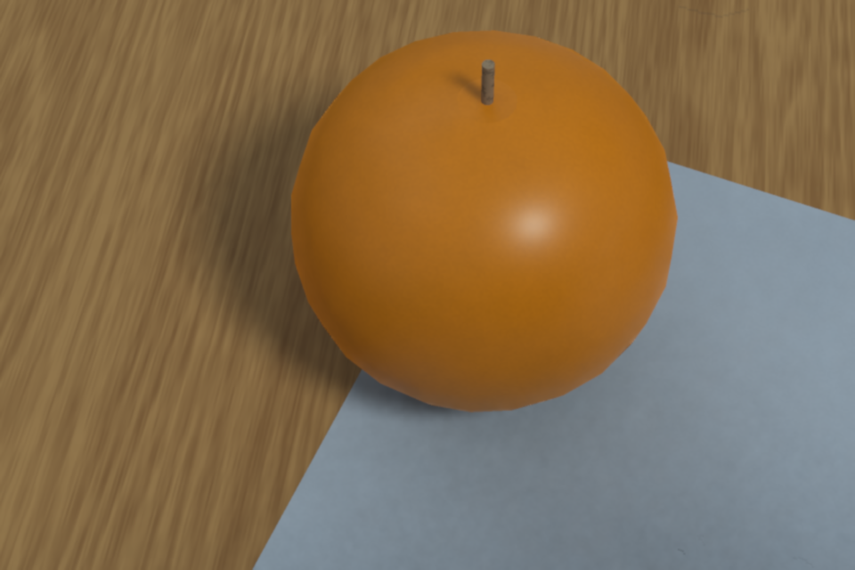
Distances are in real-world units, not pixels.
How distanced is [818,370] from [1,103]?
0.718 feet

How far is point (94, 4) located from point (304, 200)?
5.66 inches

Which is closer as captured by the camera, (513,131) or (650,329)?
(513,131)

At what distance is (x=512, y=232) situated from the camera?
12.04 inches

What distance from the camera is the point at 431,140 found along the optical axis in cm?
31.2

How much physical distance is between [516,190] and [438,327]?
0.031 m

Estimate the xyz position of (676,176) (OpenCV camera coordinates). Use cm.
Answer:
(6.3, -2.7, 40.3)

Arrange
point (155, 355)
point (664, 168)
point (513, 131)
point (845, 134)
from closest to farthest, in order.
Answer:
point (513, 131)
point (664, 168)
point (155, 355)
point (845, 134)

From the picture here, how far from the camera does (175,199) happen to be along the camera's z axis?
400mm

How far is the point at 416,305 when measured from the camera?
312 mm

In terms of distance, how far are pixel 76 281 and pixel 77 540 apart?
0.070 meters

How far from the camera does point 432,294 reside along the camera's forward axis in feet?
1.016

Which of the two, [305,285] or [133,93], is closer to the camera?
[305,285]

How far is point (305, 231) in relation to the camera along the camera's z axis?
32.8cm

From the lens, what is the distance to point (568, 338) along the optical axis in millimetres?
317

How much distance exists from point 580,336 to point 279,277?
95 millimetres

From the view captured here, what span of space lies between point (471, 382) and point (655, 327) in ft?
0.232

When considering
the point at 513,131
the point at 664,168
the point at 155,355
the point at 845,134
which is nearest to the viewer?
the point at 513,131

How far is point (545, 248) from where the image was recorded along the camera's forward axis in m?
0.308

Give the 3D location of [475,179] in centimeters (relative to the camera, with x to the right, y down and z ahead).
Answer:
(0.9, -2.0, 30.7)

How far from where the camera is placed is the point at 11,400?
36.5 cm

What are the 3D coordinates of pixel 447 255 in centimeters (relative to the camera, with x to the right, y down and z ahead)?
(0.4, -0.6, 30.7)

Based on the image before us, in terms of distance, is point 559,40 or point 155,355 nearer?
point 155,355
